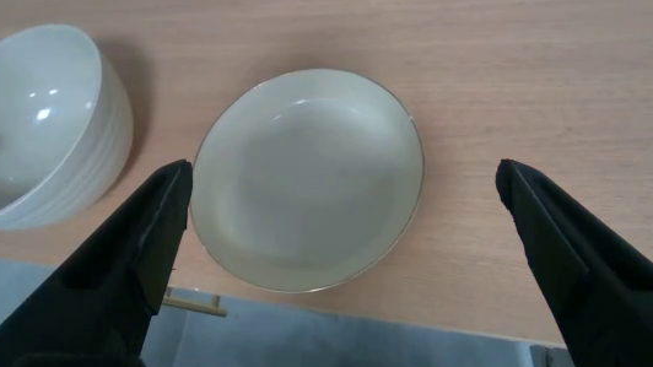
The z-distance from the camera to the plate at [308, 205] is 26.2 cm.
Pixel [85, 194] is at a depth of 26.2 cm.
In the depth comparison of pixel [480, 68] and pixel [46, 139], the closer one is pixel [480, 68].
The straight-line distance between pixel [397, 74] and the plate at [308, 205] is 11.3 cm.
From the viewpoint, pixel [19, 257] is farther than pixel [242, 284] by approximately 6.1 cm.
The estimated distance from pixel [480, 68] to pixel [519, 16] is 4.9 cm.
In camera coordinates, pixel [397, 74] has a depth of 28.5 cm.
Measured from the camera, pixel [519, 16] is 27.7 cm away.
